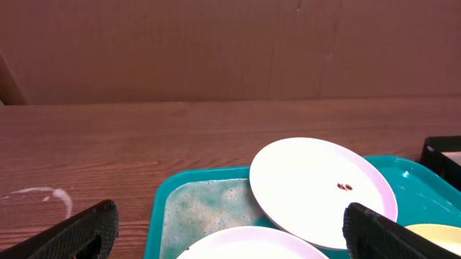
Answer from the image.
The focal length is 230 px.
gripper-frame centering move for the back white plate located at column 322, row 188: right: 13.0 cm; down: 15.2 cm
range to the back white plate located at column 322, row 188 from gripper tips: 27.9 cm
